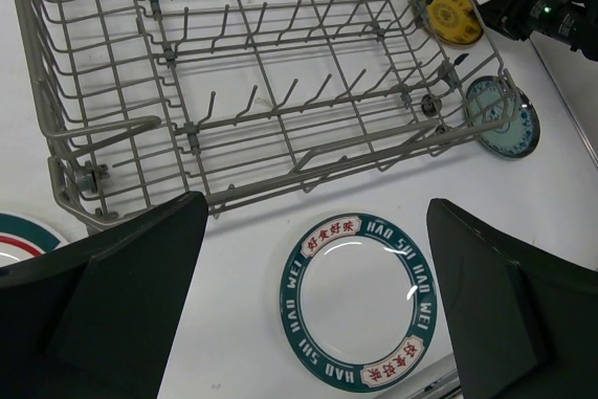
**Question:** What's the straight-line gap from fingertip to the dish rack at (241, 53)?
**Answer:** 17.5 inches

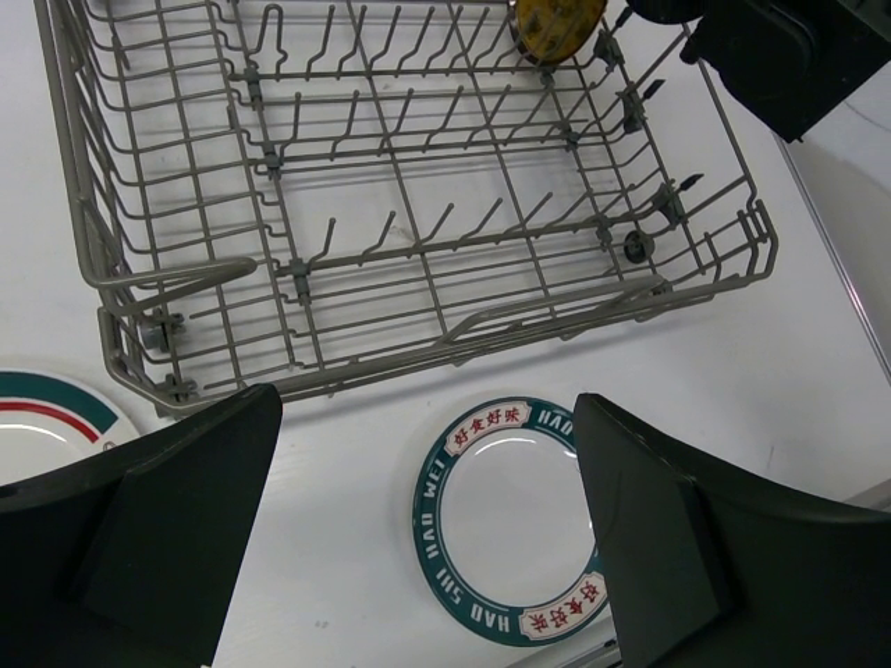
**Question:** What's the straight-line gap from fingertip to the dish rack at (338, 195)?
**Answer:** 15.3 inches

